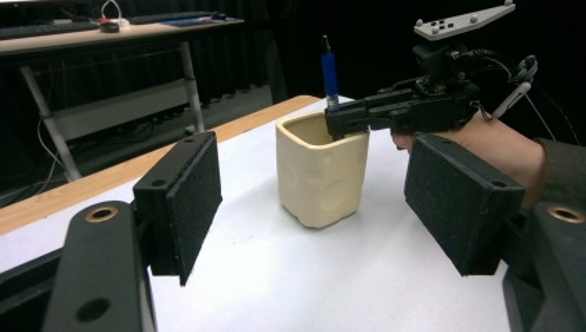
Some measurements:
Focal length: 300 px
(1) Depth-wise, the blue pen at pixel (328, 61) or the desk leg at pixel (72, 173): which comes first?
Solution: The blue pen, by the look of it.
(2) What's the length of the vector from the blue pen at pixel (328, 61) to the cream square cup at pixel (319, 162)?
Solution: Close to 9.5cm.
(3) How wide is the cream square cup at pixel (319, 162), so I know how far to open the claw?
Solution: 9.3cm, roughly.
